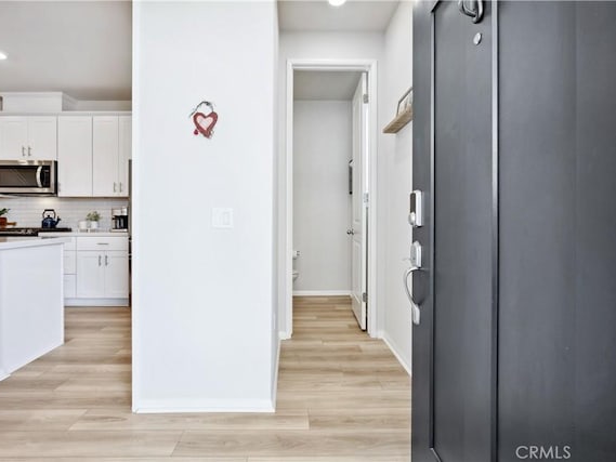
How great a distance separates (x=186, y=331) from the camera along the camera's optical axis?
226 centimetres

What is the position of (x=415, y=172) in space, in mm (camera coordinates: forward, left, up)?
(1343, -347, 189)

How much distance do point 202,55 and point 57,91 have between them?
4.02m

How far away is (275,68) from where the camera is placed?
2.48m

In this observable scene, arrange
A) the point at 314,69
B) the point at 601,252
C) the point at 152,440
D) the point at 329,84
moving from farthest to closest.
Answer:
the point at 329,84, the point at 314,69, the point at 152,440, the point at 601,252

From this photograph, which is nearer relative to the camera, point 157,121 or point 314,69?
point 157,121

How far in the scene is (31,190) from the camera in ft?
16.6

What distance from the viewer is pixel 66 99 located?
17.5 feet

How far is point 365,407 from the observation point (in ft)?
7.59

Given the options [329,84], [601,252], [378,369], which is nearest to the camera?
[601,252]

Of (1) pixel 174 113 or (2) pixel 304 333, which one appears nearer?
(1) pixel 174 113

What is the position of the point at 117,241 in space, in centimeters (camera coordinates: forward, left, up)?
(502, 233, -13)

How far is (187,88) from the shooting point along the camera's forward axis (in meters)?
2.24

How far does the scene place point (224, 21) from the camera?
2.23 m

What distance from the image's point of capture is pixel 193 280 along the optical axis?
226 centimetres

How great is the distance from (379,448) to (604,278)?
162 cm

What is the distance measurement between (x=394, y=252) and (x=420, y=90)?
2145 mm

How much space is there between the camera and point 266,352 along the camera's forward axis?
2.28 metres

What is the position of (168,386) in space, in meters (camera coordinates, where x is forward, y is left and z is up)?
(2.26, 0.77, -0.86)

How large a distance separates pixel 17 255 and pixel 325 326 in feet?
8.69

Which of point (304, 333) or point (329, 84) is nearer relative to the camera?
point (304, 333)

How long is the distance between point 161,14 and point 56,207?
167 inches

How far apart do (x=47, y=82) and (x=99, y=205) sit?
1570 millimetres
